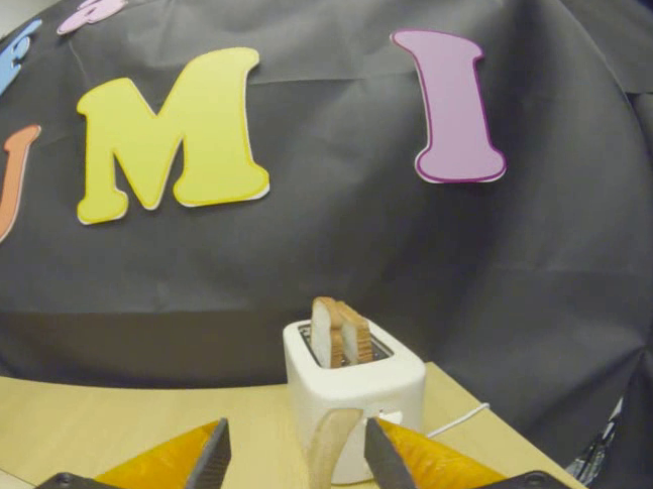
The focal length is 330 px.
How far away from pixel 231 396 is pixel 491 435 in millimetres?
415

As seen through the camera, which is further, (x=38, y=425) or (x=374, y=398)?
(x=38, y=425)

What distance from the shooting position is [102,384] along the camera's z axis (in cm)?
48.9

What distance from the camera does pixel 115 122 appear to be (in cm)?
46.4

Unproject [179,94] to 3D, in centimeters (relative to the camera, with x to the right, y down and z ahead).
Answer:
(-22.8, -29.6, 46.1)

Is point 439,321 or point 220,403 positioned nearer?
point 220,403

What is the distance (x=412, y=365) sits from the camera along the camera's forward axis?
28.6 centimetres

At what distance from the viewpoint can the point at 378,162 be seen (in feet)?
1.482

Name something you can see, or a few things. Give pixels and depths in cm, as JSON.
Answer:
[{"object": "toaster", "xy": [354, 383], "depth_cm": 26.1}]

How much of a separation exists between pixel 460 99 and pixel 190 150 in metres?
0.415

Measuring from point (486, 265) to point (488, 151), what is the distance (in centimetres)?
20.5

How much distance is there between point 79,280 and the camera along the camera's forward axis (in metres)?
0.465

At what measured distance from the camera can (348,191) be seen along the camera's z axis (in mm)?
459

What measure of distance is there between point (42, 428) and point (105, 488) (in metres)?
0.538

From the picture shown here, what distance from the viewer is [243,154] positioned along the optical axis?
46.1 cm

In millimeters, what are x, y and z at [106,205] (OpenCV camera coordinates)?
(-361, -93, 468)

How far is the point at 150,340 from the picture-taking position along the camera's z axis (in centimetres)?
47.8
